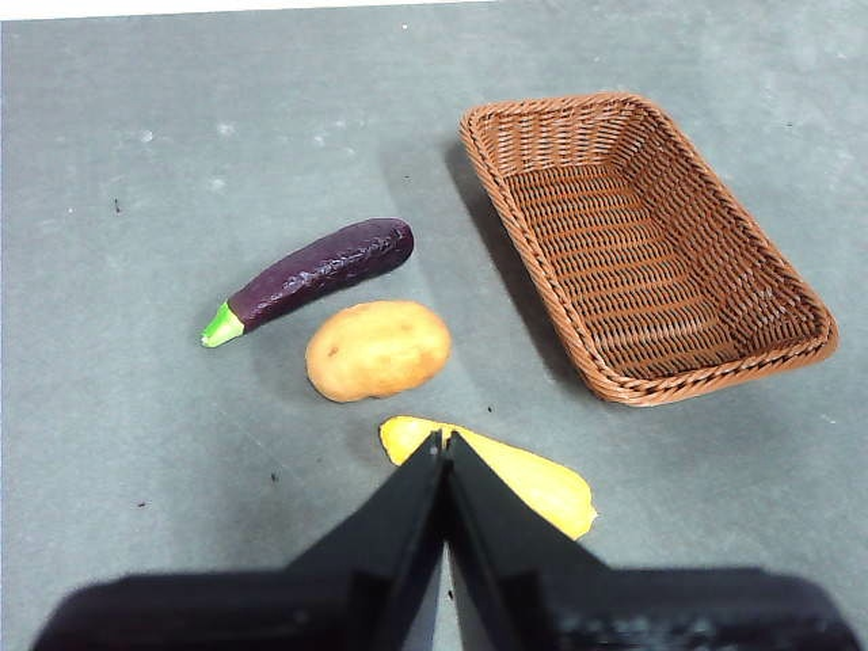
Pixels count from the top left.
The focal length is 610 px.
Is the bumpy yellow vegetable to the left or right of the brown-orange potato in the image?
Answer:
right
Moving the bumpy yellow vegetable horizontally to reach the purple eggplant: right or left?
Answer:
left
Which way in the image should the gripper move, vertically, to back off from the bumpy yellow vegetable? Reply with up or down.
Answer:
up
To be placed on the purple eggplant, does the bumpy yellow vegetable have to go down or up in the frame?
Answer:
up
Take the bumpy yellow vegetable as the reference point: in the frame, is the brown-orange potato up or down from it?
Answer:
up
